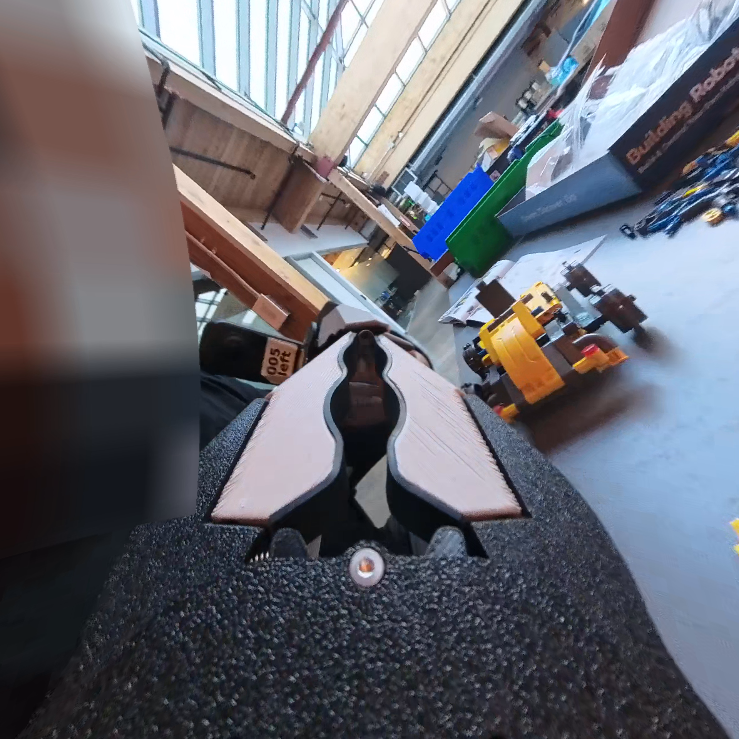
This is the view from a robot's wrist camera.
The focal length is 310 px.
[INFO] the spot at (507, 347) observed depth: 8.5 inches
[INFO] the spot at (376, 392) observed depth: 10.0 inches
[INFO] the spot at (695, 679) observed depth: 3.5 inches
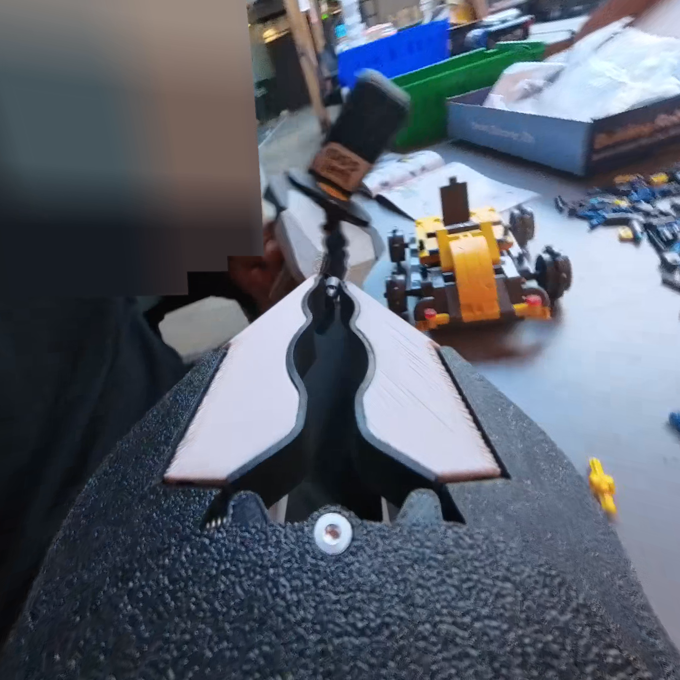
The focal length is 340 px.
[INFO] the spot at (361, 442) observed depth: 3.0 inches
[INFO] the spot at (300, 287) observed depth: 4.9 inches
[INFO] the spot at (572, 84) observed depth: 17.5 inches
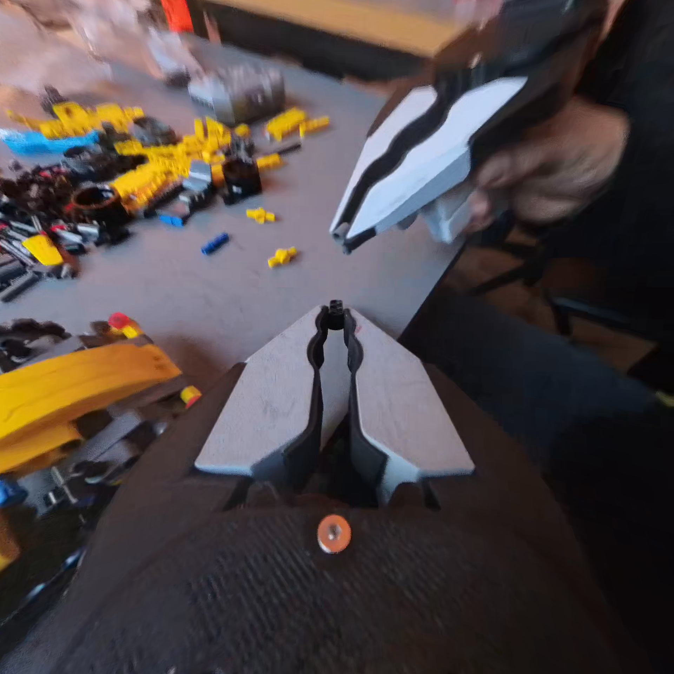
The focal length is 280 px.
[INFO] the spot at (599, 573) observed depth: 5.8 inches
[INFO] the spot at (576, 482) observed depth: 7.7 inches
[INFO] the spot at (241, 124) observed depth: 12.7 inches
